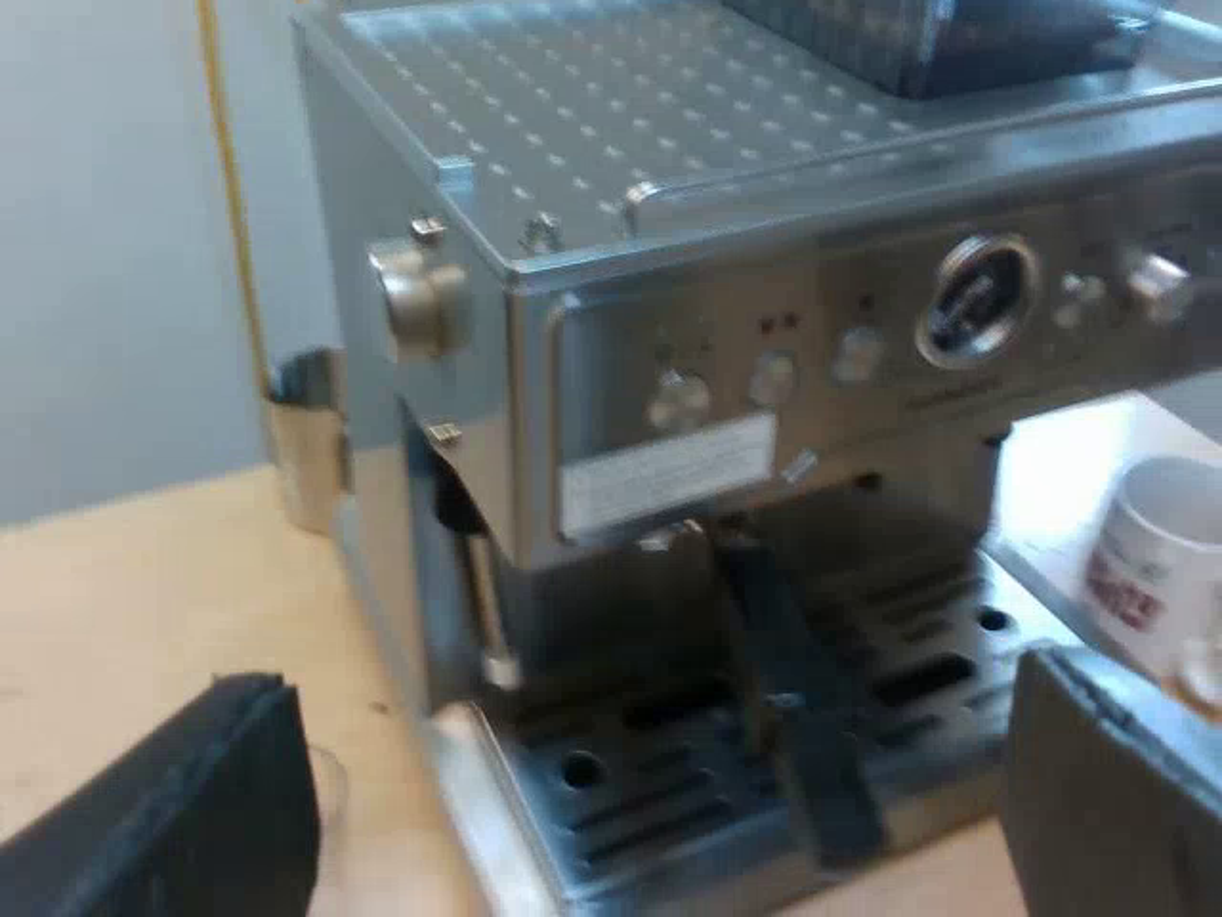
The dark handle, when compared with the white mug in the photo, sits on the left.
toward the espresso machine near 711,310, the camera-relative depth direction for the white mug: closer
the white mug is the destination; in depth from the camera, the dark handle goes farther
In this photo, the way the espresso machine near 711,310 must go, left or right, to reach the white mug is right.
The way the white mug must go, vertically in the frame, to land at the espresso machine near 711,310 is up.
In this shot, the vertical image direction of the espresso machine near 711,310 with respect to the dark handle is up.
